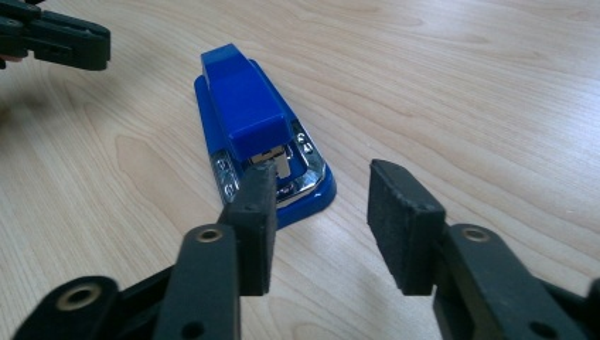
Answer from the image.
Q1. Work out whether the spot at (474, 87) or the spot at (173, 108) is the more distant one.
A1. The spot at (173, 108) is deeper.

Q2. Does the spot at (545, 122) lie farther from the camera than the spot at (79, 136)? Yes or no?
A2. no

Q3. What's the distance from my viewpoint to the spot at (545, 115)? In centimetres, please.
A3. 17.1 cm.

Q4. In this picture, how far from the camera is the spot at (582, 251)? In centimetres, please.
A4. About 12.7 cm from the camera.

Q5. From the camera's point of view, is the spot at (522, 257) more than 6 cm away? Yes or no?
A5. yes

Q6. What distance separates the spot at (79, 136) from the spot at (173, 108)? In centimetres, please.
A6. Best guess: 6.9 cm.

